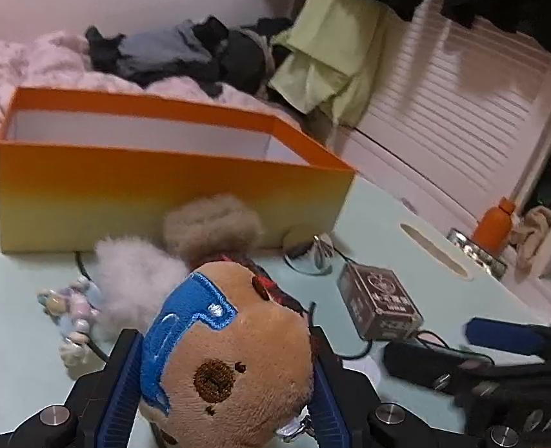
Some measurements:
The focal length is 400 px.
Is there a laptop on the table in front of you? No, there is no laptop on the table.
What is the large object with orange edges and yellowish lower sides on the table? An open box
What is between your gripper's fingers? A tan plush toy with a blue patch
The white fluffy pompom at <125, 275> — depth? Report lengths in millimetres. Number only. 169
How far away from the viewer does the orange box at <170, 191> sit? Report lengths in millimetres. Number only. 219
